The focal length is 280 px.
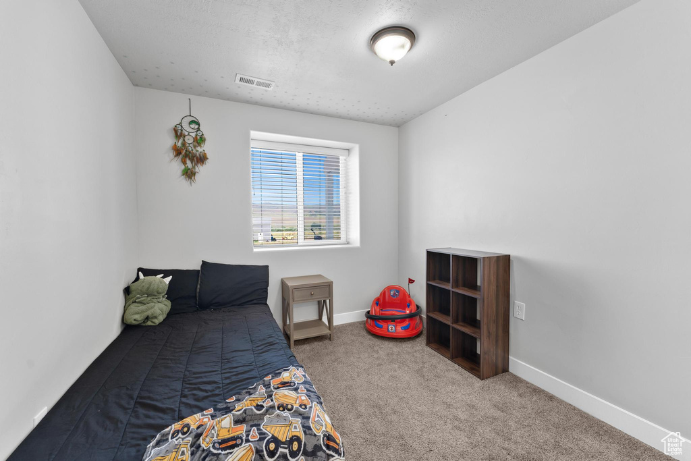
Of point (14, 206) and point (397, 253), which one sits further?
point (397, 253)

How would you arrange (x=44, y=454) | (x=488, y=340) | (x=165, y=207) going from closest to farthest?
(x=44, y=454), (x=488, y=340), (x=165, y=207)

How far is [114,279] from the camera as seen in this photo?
6.44ft

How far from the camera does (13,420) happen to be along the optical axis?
1.00m

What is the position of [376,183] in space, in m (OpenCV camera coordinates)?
(0.39, -0.58, 3.51)

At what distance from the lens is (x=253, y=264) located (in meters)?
2.90

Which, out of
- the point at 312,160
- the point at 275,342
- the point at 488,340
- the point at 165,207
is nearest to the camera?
the point at 275,342

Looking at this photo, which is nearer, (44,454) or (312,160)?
(44,454)

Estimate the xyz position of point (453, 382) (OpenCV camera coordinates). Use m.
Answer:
(0.83, 1.16, 2.14)

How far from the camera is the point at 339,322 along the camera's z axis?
3.33 meters

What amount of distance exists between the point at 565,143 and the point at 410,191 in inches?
65.9

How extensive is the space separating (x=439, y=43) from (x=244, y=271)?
8.11ft

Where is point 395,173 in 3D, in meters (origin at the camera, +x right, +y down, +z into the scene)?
(0.65, -0.74, 3.63)

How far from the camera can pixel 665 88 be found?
146 cm

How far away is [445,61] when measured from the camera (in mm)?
2105

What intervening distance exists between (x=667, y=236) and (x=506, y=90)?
4.80 feet

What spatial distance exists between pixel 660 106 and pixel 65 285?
3.18 metres

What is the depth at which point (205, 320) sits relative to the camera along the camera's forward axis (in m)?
2.22

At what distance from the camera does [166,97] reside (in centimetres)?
255

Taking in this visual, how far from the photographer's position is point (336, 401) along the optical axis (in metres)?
1.91

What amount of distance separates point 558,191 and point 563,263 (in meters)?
0.50

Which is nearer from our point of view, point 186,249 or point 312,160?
point 186,249

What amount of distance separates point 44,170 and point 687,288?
3.10m
